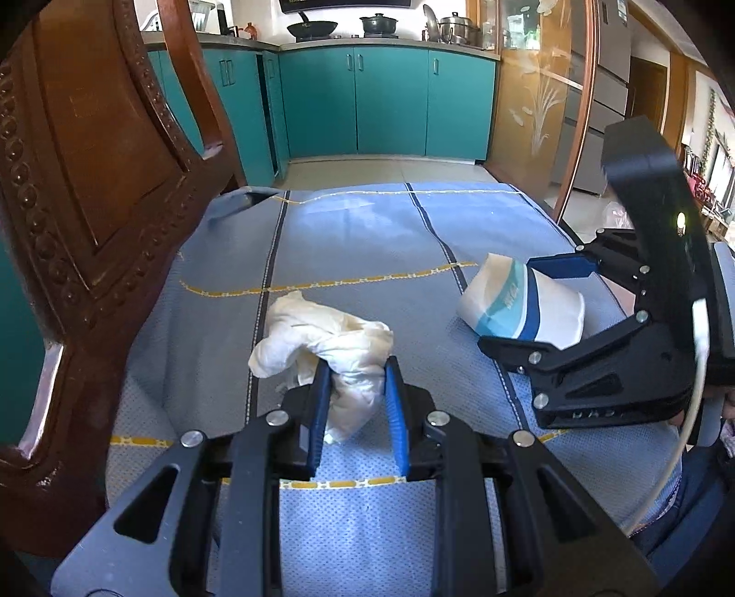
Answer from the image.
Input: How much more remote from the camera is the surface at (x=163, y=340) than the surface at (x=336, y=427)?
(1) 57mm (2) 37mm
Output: (2) 37mm
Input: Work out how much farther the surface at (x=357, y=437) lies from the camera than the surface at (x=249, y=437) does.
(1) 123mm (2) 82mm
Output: (2) 82mm
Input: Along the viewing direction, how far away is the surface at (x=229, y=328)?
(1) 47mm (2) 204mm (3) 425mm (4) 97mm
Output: (2) 204mm
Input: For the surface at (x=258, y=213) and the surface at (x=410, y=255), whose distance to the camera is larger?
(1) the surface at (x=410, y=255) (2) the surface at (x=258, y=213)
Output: (2) the surface at (x=258, y=213)
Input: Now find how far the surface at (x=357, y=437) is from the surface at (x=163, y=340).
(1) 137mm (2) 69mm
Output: (1) 137mm
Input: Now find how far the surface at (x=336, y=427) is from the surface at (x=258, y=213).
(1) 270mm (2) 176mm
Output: (1) 270mm
